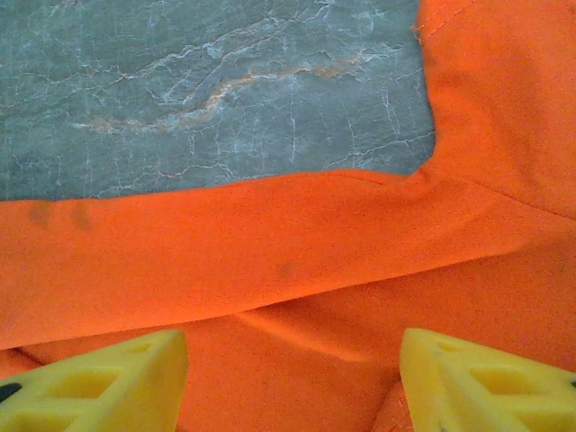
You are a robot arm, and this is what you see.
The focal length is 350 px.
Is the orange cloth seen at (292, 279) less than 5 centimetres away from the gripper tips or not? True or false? False
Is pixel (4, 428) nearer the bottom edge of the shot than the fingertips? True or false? True
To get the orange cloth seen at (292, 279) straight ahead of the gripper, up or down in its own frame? Down
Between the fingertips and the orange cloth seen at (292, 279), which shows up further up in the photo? The orange cloth seen at (292, 279)
